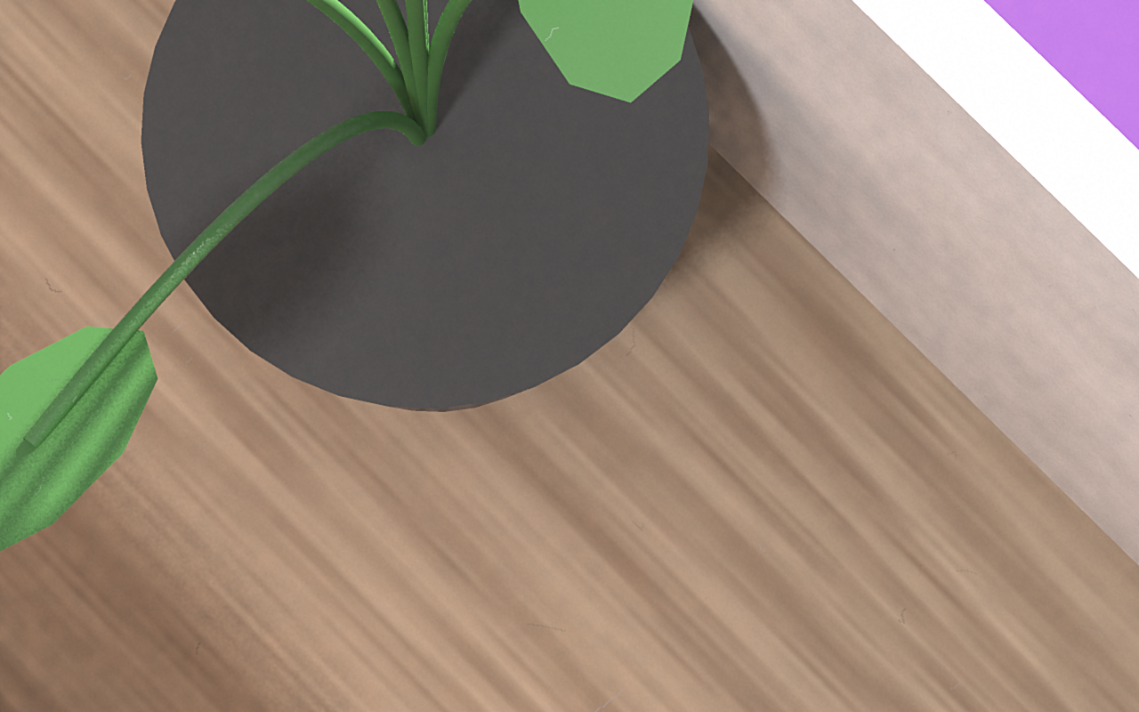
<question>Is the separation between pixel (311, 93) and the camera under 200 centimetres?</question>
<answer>yes</answer>
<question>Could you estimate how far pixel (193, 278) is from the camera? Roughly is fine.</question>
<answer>103 centimetres</answer>
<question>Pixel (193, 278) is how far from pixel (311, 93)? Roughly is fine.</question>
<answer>5 centimetres</answer>
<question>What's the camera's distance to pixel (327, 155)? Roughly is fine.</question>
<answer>104 centimetres</answer>
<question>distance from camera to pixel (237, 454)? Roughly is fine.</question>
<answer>115 centimetres</answer>
